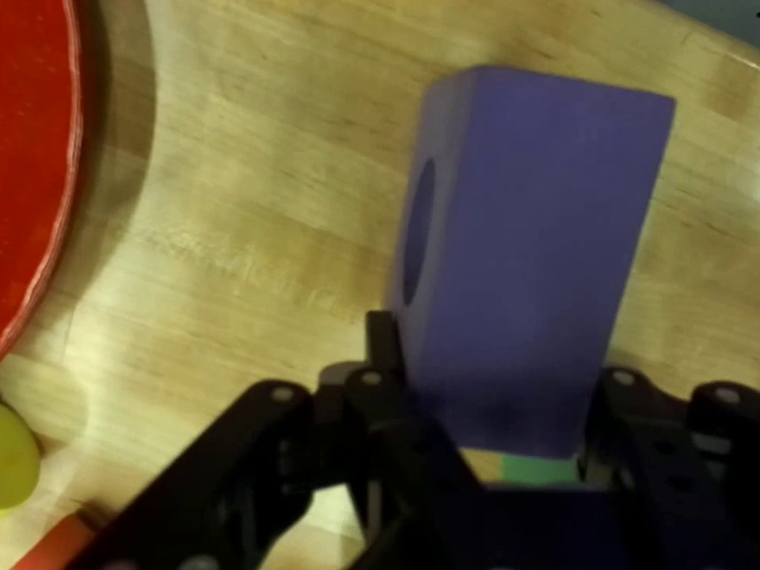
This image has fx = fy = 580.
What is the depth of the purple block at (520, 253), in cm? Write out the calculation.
Actual size ≈ 7.5 cm
Endpoints: (483, 449), (554, 76)
Apparent size = √((554 − 483)² + (449 − 76)²) = 380 px
Depth = focal length × actual size ÷ apparent size = 580 × 7.5 ÷ 380 = 11.4 cm
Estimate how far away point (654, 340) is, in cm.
19.7
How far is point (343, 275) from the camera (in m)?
0.189
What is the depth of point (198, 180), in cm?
18.1
